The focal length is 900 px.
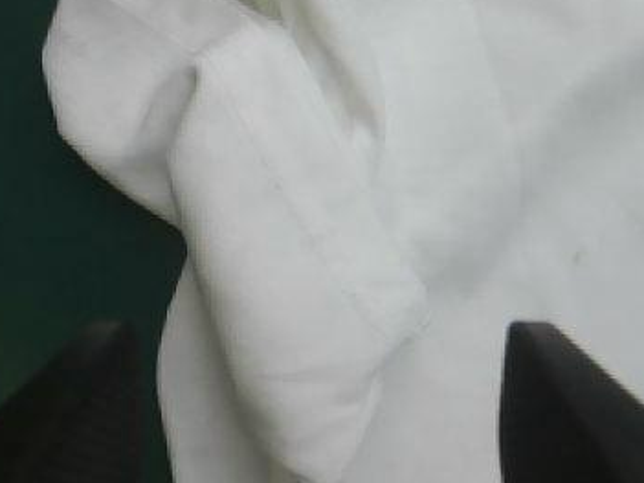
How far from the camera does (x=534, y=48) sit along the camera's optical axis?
308mm

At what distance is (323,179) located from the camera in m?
0.276

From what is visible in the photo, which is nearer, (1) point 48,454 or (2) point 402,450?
(1) point 48,454

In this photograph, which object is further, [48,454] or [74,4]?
[74,4]

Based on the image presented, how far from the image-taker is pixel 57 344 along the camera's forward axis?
0.974 ft

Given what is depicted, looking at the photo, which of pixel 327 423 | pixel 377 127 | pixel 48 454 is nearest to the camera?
pixel 48 454

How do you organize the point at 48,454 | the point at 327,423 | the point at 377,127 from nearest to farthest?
the point at 48,454
the point at 327,423
the point at 377,127

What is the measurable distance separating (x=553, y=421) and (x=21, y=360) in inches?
9.08

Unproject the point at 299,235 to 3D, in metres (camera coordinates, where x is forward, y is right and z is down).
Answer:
(0.265, -0.006, -0.002)

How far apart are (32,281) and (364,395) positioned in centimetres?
11.8

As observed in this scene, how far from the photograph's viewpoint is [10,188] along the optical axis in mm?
302

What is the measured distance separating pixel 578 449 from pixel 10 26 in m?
0.269

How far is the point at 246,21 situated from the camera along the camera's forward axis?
29.4 cm

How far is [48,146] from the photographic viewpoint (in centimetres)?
30.3

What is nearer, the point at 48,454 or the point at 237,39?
the point at 48,454

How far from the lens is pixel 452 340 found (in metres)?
0.295

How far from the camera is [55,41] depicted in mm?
291

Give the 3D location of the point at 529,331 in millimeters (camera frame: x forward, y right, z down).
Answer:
(114, 26, 11)

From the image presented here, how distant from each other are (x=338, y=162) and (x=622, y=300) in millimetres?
102

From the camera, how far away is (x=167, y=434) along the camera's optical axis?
0.289 m

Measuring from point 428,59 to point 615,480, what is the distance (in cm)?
23.9

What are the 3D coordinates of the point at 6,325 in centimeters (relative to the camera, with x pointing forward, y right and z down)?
(29.7, -10.1, 2.7)

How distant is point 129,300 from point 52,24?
0.094 m
